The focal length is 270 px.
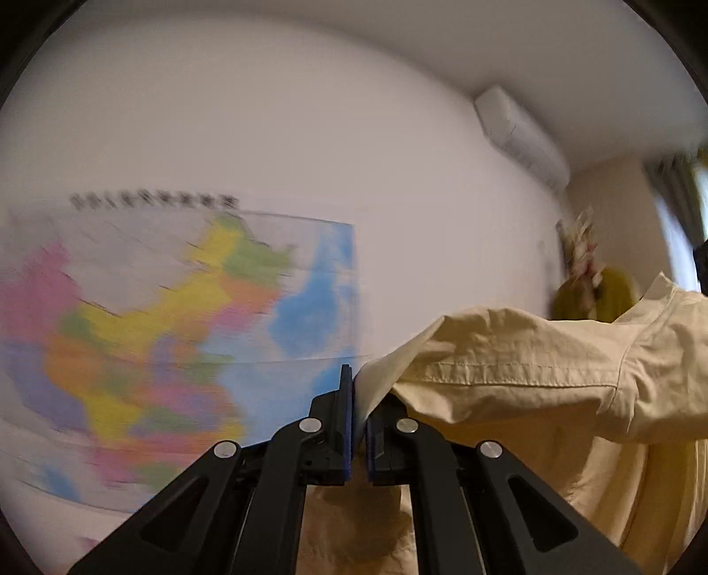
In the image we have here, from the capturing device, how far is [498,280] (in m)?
0.856

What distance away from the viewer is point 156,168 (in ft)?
1.404

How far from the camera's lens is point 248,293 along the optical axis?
0.492 meters

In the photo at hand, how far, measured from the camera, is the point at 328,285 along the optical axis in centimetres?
56.7

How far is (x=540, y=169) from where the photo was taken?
4.420ft

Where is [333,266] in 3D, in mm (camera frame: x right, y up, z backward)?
(-45, 80, -577)

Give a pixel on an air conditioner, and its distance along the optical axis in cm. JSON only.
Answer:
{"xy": [517, 132], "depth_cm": 110.0}

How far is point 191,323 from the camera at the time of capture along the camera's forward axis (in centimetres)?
43.6

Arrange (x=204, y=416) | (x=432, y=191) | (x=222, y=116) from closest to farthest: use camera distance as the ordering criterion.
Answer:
(x=204, y=416), (x=222, y=116), (x=432, y=191)

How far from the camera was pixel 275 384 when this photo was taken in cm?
49.2

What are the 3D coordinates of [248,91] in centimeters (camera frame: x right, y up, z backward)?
(-30.4, 60.7, -55.6)

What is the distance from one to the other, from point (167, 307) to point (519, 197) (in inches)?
57.03

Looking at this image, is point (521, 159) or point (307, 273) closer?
point (307, 273)

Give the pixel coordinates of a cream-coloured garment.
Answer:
(531, 389)

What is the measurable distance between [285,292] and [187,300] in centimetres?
19.6

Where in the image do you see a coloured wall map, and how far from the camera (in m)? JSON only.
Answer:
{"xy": [176, 335], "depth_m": 0.420}

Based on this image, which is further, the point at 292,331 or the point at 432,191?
the point at 432,191

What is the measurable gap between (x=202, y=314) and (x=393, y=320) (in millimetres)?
416

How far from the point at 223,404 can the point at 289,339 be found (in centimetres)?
18.4

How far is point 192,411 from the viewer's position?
1.354ft
